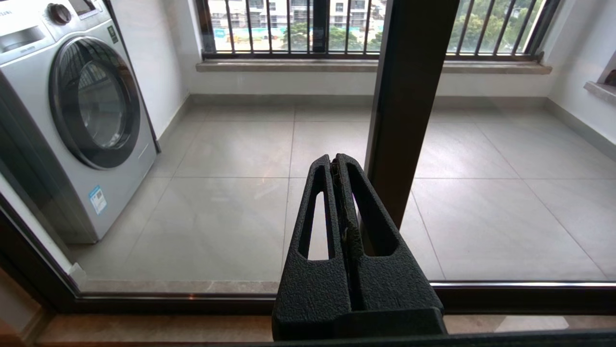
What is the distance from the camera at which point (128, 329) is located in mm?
973

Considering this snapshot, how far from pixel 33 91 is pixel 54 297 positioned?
65.5cm

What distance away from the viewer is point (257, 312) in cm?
99.8

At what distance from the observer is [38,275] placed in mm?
935

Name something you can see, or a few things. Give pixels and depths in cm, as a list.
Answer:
- floor track [144,305]: 102.0 cm

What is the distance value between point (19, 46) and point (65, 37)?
165 mm

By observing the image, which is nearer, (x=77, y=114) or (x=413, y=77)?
(x=413, y=77)

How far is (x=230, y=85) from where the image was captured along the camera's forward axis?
2.167 metres

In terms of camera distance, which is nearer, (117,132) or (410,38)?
(410,38)

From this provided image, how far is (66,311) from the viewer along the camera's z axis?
102.6cm

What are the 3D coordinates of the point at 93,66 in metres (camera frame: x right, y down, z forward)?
(-0.789, -0.401, 1.137)

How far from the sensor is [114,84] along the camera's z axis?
1267mm

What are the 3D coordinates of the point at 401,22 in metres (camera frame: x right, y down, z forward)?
(0.137, -0.217, 0.436)

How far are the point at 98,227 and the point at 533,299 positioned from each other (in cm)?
151.6

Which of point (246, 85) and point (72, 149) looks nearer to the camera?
point (72, 149)

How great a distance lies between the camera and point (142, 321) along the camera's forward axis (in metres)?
0.997

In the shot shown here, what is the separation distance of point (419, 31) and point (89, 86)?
1184mm

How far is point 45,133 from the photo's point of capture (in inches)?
37.46
